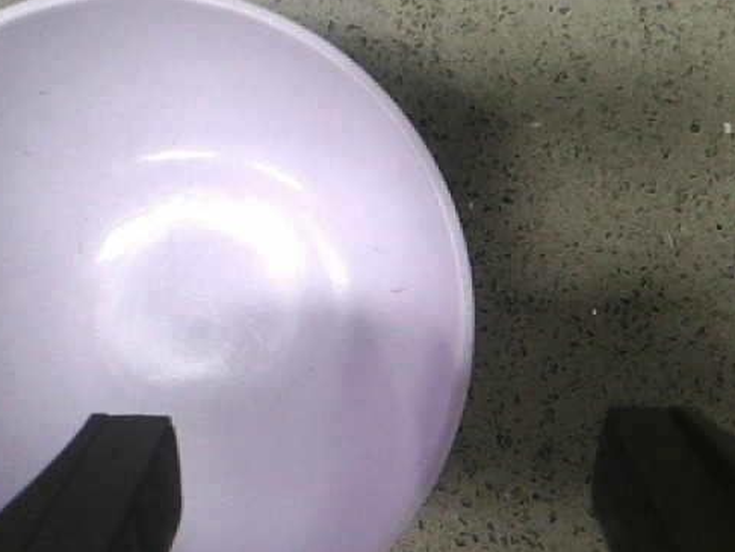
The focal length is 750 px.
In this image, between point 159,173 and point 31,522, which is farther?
point 159,173

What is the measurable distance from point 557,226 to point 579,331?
0.099 ft

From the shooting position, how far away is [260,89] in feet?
0.564

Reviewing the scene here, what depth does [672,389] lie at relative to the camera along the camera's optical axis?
204mm

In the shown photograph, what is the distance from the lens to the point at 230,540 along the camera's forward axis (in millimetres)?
171

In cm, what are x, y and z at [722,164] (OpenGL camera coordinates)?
(9.9, 3.1, -20.8)

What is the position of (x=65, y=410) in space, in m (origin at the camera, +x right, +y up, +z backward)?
(-0.073, -0.033, -0.185)

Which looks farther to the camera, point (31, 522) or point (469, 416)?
point (469, 416)

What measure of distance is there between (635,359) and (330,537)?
0.326ft

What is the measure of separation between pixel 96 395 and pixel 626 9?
0.582 feet

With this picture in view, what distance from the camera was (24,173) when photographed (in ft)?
0.579

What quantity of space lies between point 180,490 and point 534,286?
123 mm

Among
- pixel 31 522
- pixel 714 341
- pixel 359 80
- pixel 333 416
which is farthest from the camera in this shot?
pixel 714 341

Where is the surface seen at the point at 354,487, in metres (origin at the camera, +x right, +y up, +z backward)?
(-0.003, -0.047, -0.165)

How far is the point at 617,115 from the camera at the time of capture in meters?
0.209

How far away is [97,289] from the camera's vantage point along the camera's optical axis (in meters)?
0.194

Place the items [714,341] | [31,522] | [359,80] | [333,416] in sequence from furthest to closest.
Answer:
[714,341]
[333,416]
[359,80]
[31,522]

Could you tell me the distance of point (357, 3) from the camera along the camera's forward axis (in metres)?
0.212

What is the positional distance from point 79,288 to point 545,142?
130 mm

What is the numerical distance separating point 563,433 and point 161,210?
12.2 cm

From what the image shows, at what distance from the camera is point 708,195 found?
0.681 ft

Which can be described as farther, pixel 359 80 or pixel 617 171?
pixel 617 171

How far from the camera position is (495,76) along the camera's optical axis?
0.691 feet
